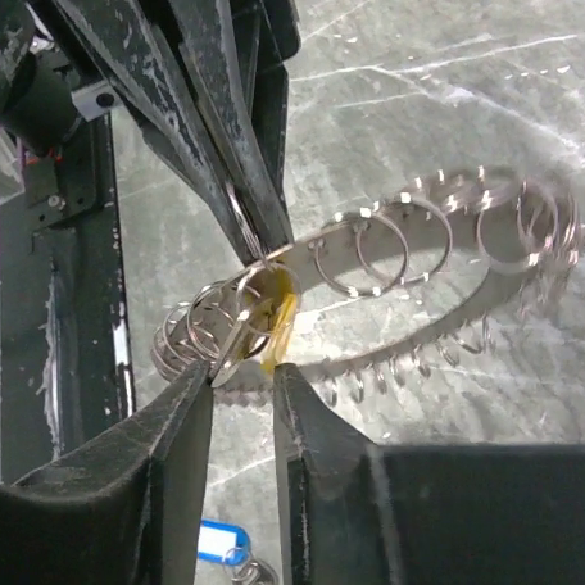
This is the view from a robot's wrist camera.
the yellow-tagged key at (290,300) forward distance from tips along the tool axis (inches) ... 0.4
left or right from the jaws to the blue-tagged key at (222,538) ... left
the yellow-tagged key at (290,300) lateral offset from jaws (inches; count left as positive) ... -0.5
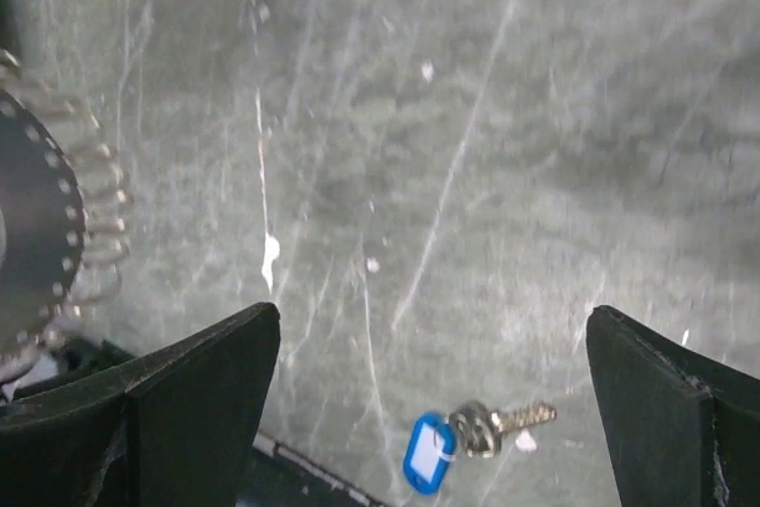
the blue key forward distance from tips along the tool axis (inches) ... 0.4
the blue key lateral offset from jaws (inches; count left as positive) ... 0.2
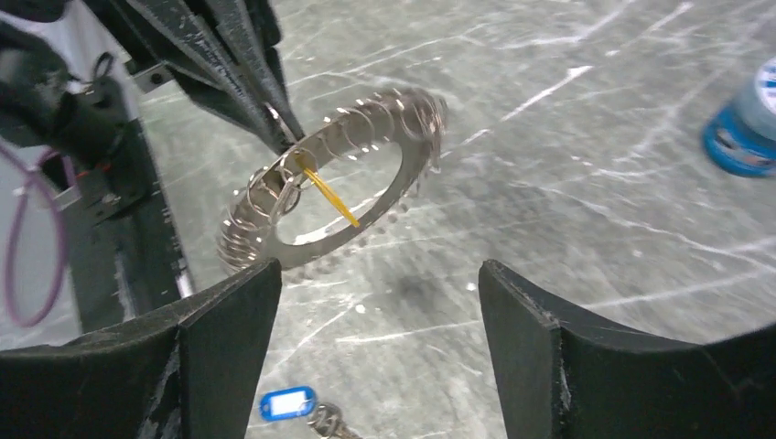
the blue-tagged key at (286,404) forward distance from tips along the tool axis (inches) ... 0.3
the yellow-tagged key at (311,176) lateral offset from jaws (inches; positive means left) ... 1.2
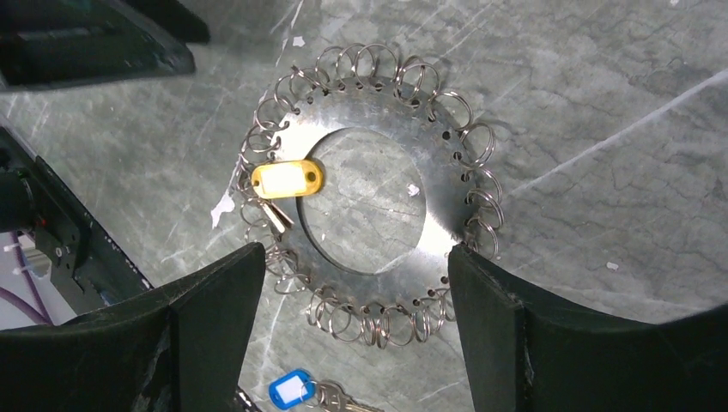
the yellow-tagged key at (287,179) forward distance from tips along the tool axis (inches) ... 3.1
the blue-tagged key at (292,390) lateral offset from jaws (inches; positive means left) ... 2.0
